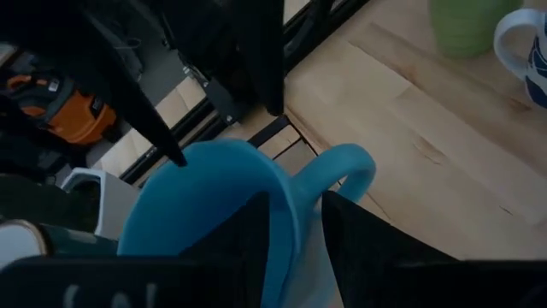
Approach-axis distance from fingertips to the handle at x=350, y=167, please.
10 mm
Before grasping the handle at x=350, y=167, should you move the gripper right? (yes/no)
Yes
